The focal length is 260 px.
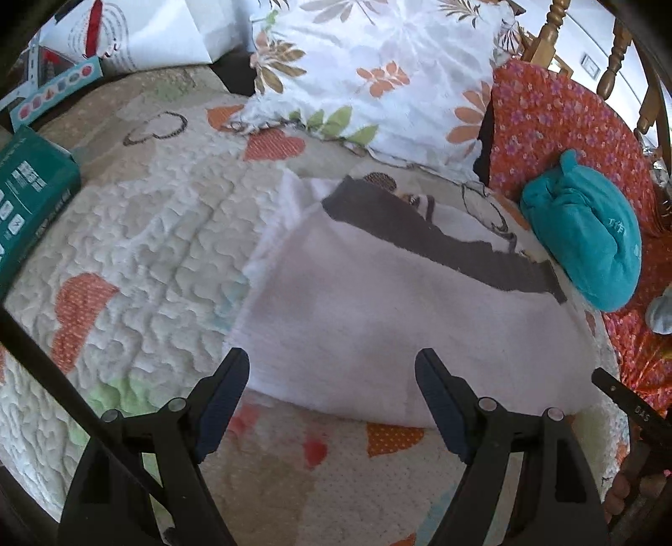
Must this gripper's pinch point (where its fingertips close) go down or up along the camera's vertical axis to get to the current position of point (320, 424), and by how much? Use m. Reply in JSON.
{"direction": "down", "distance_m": 0.060}

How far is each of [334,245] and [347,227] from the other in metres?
0.028

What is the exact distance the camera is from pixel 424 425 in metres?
0.160

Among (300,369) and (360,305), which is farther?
(360,305)

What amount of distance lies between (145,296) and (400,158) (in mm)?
384

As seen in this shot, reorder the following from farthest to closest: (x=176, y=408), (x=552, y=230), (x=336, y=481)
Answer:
(x=552, y=230)
(x=336, y=481)
(x=176, y=408)

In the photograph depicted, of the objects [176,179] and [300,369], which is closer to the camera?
[300,369]

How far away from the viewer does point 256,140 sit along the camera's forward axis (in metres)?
0.310

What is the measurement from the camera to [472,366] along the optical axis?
0.601 feet

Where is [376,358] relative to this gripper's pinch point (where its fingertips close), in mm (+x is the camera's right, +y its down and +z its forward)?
(31, 19, 43)

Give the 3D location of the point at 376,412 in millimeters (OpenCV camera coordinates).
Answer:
(30, 88, 156)

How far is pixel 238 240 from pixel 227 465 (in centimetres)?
18.5

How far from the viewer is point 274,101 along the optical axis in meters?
0.313

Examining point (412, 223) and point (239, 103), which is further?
point (239, 103)

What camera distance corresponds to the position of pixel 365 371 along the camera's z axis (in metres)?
0.167

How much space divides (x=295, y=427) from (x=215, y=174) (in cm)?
26.7

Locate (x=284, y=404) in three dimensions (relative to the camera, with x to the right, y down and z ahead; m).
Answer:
(-0.032, 0.081, 0.154)

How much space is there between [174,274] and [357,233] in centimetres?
16.6

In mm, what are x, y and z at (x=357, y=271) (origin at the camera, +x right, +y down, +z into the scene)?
(20, -8, 208)

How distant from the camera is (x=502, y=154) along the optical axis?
411 mm

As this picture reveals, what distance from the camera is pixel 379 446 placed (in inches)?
5.90

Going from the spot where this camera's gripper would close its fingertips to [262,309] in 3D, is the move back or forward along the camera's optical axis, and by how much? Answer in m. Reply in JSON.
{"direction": "forward", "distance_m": 0.037}

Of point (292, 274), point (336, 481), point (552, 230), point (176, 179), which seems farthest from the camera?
point (552, 230)

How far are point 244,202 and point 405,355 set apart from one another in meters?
0.213

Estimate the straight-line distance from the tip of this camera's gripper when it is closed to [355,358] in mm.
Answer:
46

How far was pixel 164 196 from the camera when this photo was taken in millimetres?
220

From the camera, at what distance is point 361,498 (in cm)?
12.4
